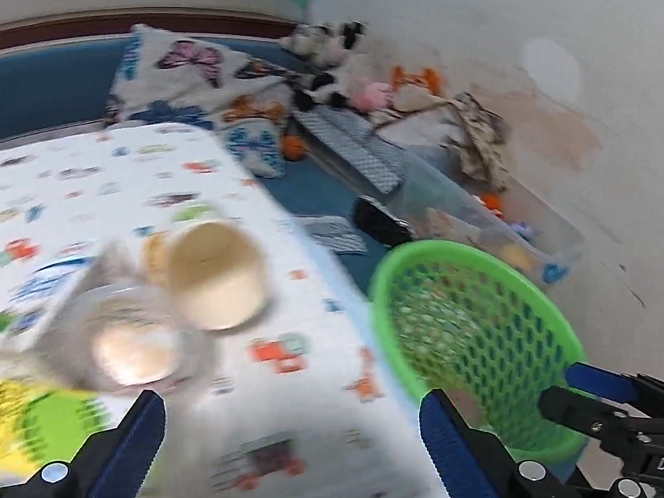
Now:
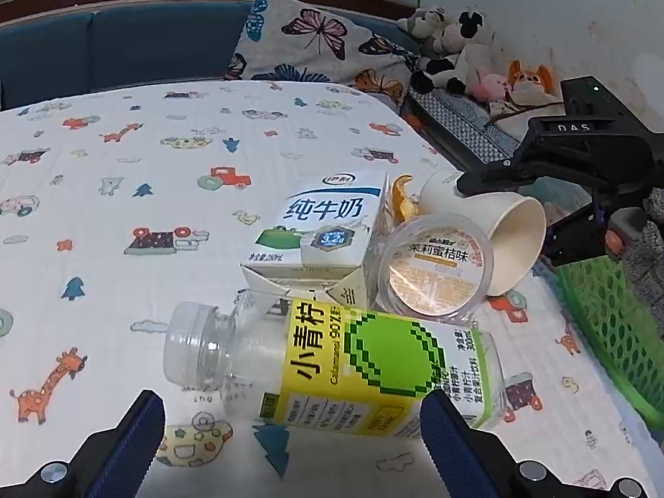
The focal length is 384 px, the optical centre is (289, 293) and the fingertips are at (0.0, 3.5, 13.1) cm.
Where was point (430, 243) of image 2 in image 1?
[120, 313]
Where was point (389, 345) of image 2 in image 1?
[59, 420]
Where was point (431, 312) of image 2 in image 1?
[130, 382]
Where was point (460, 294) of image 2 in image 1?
[158, 361]
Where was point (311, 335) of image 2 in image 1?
out of view
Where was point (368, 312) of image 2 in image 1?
[51, 390]
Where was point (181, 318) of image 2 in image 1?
out of view
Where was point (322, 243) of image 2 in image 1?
[21, 325]
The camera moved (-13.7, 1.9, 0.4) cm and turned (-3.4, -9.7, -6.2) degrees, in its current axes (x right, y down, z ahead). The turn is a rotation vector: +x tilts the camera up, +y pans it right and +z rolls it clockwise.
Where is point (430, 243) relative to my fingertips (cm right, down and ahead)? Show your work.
Same point in image 1: (120, 313)
Lens distortion: too large to triangulate
Estimated depth ~ 20.0 cm
Right of the camera ~ 7.8 cm
Down from the camera ~ -2.8 cm
Offset = (right, down, depth) - fingertips = (7.8, -2.8, 20.0) - (0.0, 3.5, 13.1) = (7.8, -6.3, 6.9) cm
Between the fingers? no
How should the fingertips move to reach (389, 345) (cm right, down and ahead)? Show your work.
Same point in image 1: (59, 420)
Lens distortion: too large to triangulate
Estimated depth ~ 16.9 cm
Right of the camera ~ 4.6 cm
Down from the camera ~ 2.3 cm
Offset = (right, down, depth) - fingertips = (4.6, 2.3, 16.9) - (0.0, 3.5, 13.1) = (4.6, -1.2, 3.8) cm
Between the fingers? no
